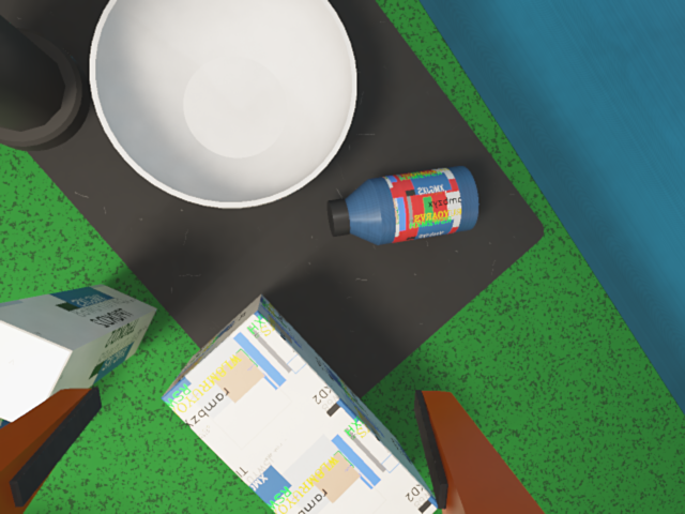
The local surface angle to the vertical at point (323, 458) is 90 deg.
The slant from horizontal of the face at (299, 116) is 34 deg.
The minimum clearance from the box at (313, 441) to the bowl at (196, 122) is 6.9 cm.
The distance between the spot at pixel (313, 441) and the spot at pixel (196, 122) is 26.6 cm.
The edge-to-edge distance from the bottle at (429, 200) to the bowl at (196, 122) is 2.7 cm.
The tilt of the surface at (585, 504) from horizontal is 0 deg.
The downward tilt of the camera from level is 81 deg.
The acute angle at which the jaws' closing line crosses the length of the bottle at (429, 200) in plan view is 10 deg.
